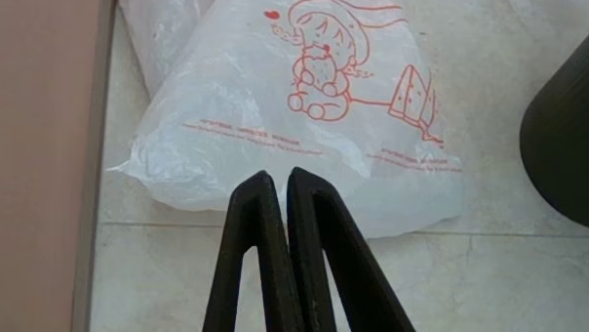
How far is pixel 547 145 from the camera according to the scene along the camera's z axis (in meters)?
0.710

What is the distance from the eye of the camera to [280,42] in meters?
0.649

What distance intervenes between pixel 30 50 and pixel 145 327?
319 millimetres

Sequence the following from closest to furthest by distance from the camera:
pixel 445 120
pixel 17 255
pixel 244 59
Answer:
pixel 17 255 < pixel 244 59 < pixel 445 120

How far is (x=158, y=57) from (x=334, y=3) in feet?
0.650

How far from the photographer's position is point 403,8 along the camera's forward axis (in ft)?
2.804

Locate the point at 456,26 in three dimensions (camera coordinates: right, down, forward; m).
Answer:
(0.203, -0.175, 0.855)

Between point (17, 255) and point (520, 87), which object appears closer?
point (17, 255)

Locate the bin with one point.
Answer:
(581,162)

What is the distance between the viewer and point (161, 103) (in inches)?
21.09

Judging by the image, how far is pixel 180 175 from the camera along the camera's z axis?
0.516 m

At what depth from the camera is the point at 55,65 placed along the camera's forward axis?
515mm

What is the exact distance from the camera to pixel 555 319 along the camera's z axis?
0.712m

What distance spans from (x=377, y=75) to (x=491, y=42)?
239mm

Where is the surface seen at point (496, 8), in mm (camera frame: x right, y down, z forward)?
(257, -202, 874)

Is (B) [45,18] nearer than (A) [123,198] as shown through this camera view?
Yes

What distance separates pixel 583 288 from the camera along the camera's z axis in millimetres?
728

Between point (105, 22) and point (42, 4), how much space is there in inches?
9.43
